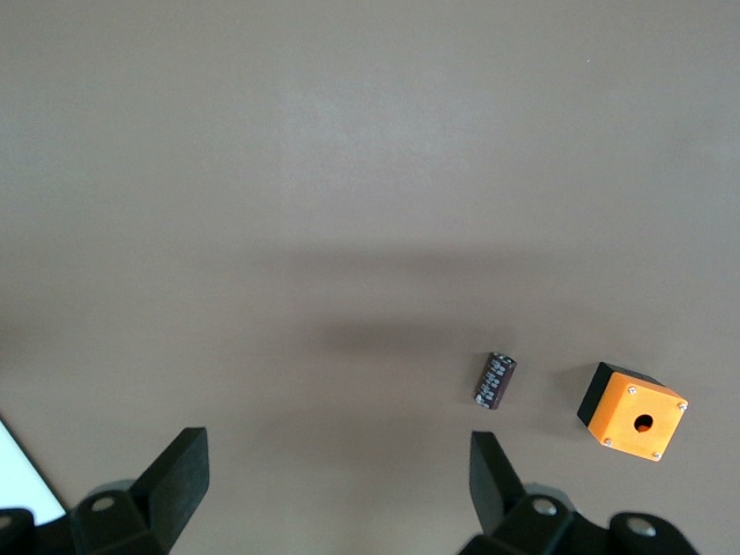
How far does the hand have to reach forward to get level with the small black ribbed block in centimeters? Number only. Answer: 34.0
How big is the sideways gap from the hand to the small black ribbed block, and which way in centimeters? Answer: right by 15.5
